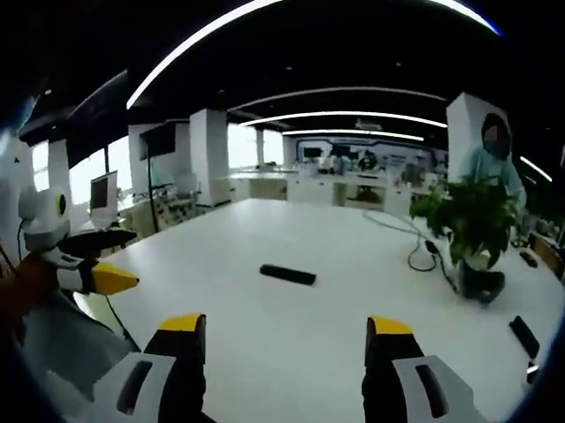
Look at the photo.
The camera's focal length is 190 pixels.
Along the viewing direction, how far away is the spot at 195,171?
Approximately 396.3 centimeters.
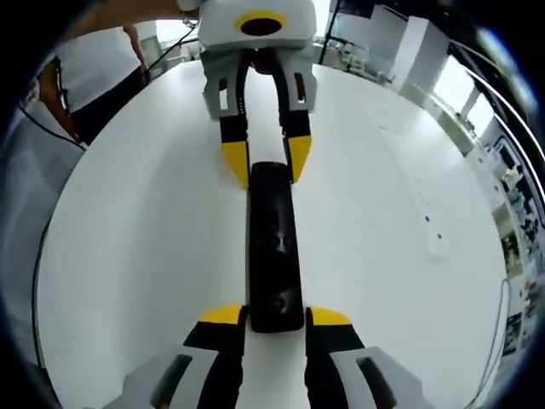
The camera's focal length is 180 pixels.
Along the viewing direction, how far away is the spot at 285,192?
Approximately 16.0 centimeters.
